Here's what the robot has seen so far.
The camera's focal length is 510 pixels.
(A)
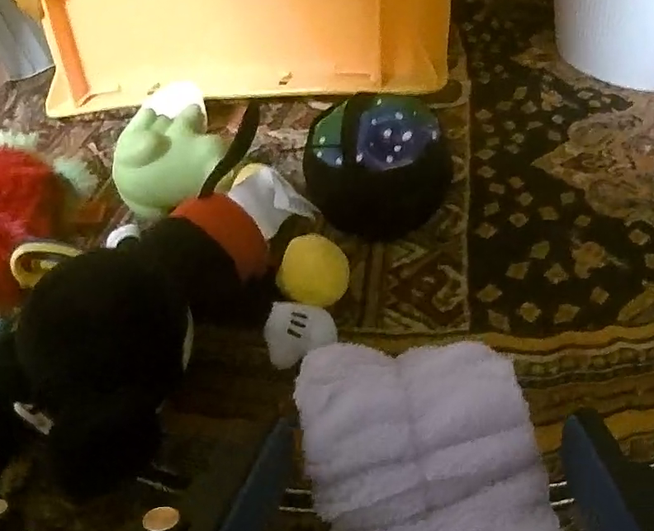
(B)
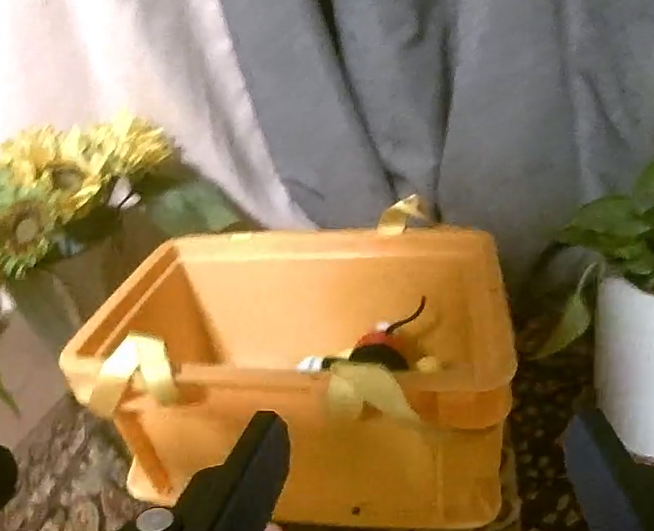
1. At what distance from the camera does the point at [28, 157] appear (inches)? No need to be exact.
15 inches
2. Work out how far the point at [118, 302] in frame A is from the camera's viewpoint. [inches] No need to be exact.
6 inches
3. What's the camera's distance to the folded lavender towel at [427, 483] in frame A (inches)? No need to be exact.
4 inches
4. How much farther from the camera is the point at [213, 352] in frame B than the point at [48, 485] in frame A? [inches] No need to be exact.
14 inches
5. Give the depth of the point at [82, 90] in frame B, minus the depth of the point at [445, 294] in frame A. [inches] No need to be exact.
13 inches
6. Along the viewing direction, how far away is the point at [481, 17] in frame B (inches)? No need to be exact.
13 inches
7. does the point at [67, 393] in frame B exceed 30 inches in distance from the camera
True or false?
false
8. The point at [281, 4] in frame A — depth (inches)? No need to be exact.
11 inches
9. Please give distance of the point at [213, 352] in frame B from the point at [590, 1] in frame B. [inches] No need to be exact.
19 inches
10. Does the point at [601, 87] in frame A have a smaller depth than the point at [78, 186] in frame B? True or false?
true
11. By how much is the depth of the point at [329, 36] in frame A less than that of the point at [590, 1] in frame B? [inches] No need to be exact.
3 inches
